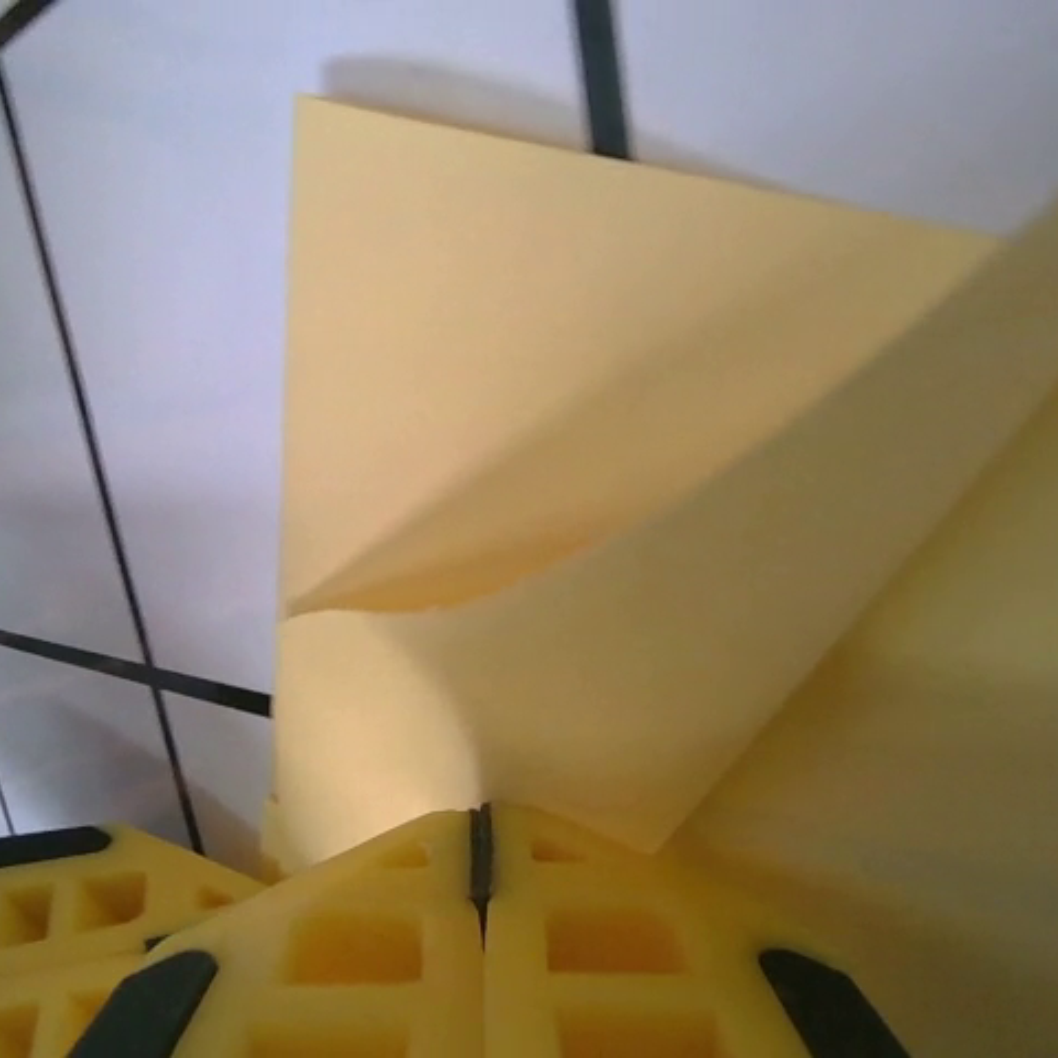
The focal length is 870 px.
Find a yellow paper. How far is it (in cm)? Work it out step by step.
Pixel: (629, 419)
Endpoints: (700, 797), (728, 183)
Span in the image = √((728 - 700)² + (797 - 183)²) = 615 px
True span ≈ 5.3 cm
Distance = focal length × true span / span in the image = 870 × 5.3 / 615 = 7.5 cm
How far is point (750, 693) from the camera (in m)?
0.075
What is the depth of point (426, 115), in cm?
8.0
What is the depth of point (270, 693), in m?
0.126
